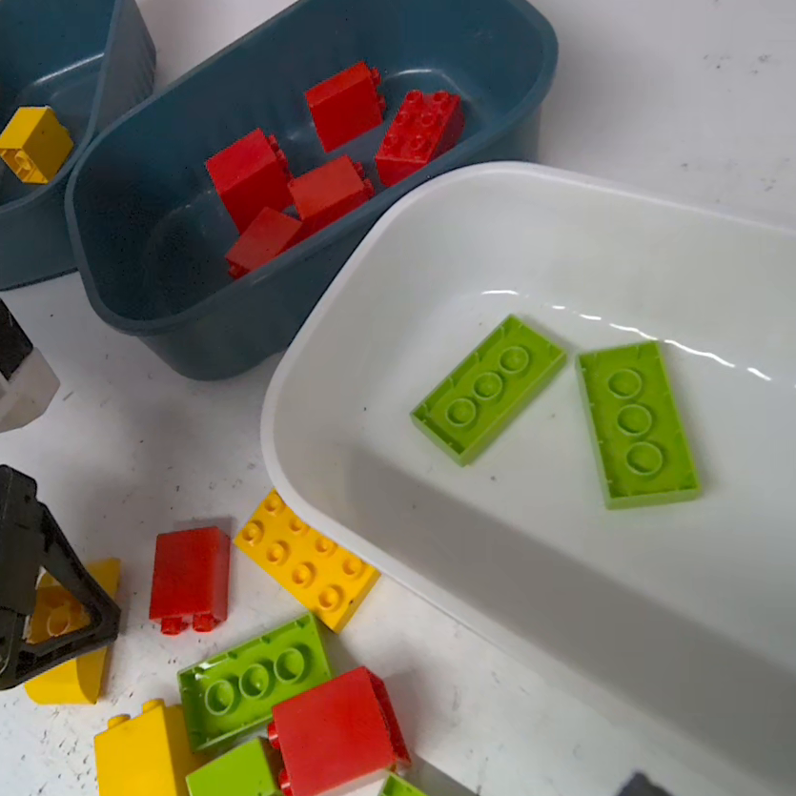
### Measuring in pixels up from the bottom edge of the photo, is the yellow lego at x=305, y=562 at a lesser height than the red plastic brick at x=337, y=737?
no

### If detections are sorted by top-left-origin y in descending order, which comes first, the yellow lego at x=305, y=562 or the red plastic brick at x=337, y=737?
the red plastic brick

